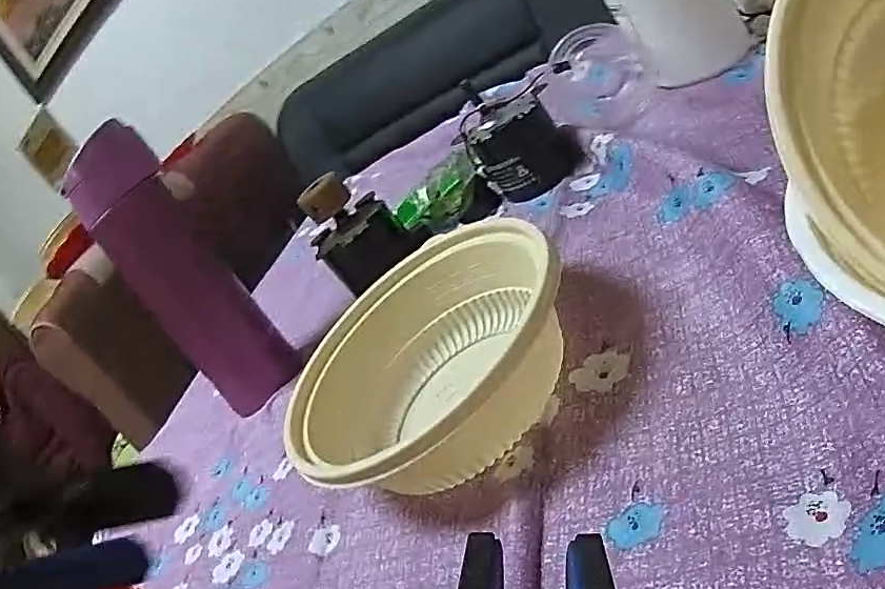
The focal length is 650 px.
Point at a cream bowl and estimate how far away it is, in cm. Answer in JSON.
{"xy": [428, 362], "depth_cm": 34.1}
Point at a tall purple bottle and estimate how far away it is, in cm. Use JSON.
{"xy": [166, 267], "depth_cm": 37.7}
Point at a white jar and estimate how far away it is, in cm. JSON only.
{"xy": [670, 5], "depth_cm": 38.0}
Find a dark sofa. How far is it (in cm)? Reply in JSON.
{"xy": [428, 37], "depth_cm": 141.0}
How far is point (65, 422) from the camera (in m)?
1.80
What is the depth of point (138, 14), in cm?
158.3
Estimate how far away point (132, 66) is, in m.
1.72
